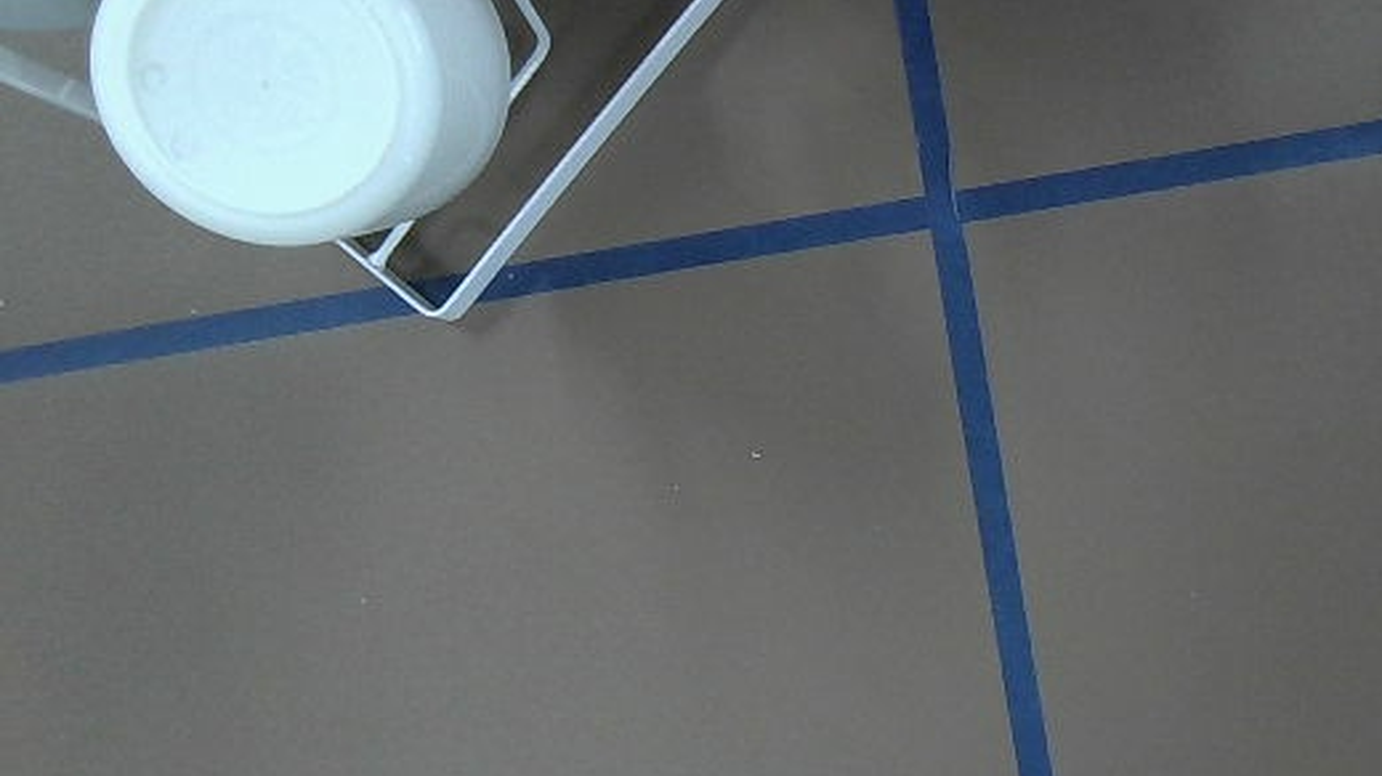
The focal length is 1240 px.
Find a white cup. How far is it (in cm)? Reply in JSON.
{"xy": [298, 59], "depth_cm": 21.7}
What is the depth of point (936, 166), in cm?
37.0
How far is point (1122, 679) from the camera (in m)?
0.37
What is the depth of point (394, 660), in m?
0.38
